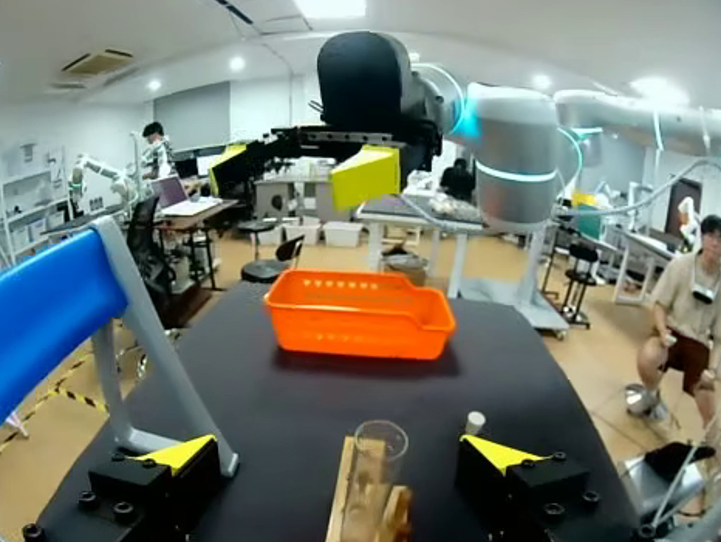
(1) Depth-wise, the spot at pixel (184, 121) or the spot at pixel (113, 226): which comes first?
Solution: spot at pixel (113, 226)
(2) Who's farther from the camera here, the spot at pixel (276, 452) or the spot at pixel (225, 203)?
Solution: spot at pixel (225, 203)
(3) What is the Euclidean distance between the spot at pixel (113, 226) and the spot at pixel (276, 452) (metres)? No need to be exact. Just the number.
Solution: 0.3
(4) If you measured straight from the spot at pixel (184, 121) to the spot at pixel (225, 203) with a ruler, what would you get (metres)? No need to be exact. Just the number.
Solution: 4.2
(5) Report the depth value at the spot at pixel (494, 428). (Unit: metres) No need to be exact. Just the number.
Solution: 0.4
